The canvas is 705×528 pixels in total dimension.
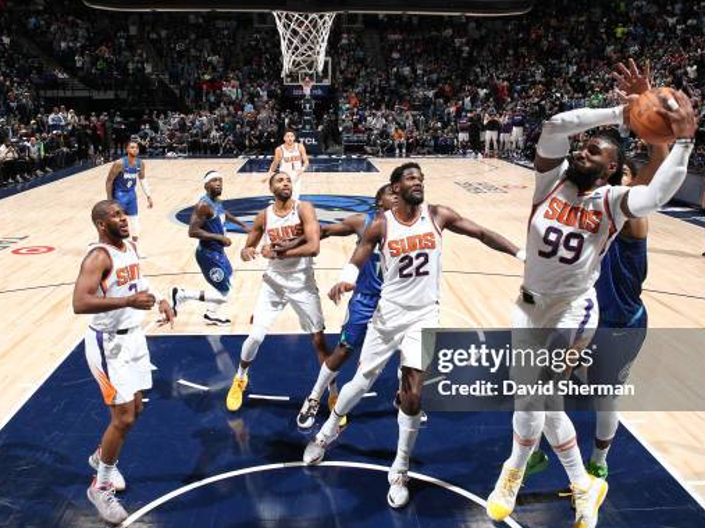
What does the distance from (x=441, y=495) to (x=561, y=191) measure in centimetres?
203

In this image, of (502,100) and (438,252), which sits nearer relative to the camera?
(438,252)

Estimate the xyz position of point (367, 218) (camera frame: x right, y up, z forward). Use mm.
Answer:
(113, 335, 5462)

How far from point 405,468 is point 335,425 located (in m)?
0.61

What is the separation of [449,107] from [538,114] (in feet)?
13.1

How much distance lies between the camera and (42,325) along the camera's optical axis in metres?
7.84

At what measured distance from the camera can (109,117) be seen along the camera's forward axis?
27.9 meters

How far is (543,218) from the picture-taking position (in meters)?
3.94

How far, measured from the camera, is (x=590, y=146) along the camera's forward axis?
12.6ft

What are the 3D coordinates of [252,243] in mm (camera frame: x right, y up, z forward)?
(-809, 163, 5945)

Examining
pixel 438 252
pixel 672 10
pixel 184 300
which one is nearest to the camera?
pixel 438 252

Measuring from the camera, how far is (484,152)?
26.9 metres

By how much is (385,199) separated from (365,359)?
123cm

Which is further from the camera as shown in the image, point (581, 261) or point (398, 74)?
point (398, 74)

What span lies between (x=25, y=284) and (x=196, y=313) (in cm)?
280

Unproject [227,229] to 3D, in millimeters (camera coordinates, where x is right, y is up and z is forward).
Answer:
(-2236, 609, 13133)

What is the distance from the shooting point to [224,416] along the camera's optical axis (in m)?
5.67

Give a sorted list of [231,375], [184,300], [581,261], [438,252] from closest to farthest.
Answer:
1. [581,261]
2. [438,252]
3. [231,375]
4. [184,300]

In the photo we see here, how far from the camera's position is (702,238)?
12.7 metres

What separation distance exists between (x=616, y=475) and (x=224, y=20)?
32.1m

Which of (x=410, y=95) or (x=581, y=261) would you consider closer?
(x=581, y=261)

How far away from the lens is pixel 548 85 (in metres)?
29.7

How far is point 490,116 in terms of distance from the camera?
2616 centimetres
